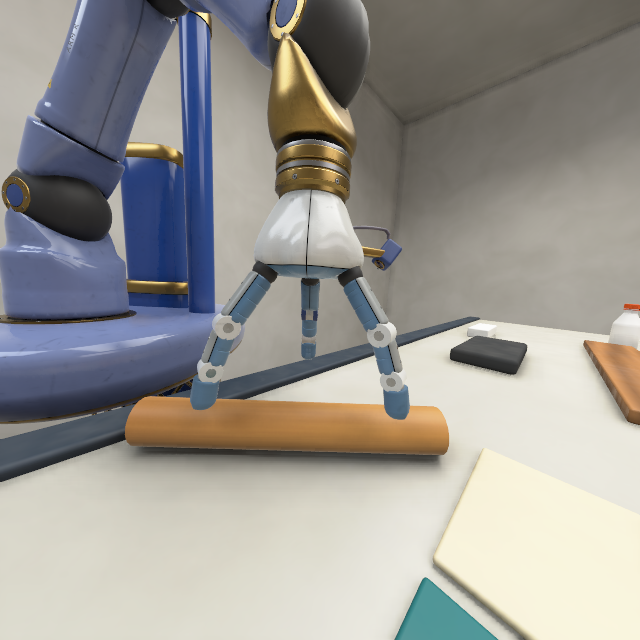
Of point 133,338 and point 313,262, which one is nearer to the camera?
point 313,262

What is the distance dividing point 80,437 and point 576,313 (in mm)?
3074

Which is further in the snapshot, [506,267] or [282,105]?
[506,267]

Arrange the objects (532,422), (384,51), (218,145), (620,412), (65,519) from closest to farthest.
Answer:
1. (65,519)
2. (532,422)
3. (620,412)
4. (218,145)
5. (384,51)

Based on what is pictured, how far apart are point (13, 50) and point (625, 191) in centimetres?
368.8

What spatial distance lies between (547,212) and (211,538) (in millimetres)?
3120

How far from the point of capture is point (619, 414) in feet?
0.985

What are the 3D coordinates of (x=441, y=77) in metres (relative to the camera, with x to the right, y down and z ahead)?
(1.168, -2.331, 2.272)

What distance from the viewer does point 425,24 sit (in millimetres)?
1822

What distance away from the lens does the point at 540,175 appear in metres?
2.154

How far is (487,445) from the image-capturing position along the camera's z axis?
22.7 cm

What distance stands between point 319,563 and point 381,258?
0.738 feet

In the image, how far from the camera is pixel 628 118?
179.8 cm

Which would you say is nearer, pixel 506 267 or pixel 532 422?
pixel 532 422

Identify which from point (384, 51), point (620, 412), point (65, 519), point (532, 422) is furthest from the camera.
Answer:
point (384, 51)

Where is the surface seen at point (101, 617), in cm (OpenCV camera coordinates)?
(-9.4, 12.7, 10.1)

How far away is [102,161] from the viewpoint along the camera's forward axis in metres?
0.344

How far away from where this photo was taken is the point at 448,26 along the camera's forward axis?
5.998 ft

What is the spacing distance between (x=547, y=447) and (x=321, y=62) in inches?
14.64

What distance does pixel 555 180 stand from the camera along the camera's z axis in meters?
2.091

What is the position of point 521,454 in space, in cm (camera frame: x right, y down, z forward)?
(18.5, 12.3, 21.7)

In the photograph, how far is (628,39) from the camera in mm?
1771

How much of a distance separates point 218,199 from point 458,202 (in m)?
2.503
